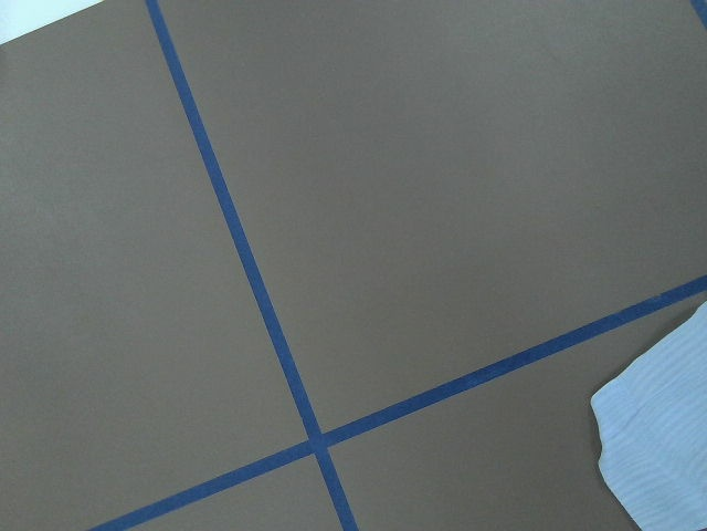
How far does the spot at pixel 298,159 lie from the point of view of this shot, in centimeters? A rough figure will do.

40 centimeters

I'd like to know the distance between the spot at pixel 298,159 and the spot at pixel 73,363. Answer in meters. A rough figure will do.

0.23 meters

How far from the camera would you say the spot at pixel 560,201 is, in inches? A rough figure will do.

15 inches

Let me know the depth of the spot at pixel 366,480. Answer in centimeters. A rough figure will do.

37 centimeters

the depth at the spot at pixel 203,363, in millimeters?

382 millimeters

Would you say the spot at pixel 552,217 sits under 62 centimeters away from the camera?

Yes

